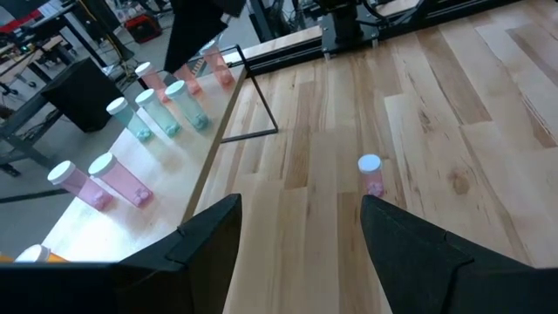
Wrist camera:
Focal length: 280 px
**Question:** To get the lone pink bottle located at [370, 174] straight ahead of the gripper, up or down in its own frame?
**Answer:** Down

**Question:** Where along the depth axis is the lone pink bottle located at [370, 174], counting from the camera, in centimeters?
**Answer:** About 34.3 cm

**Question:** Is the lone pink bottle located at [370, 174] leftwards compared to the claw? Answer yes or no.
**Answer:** No

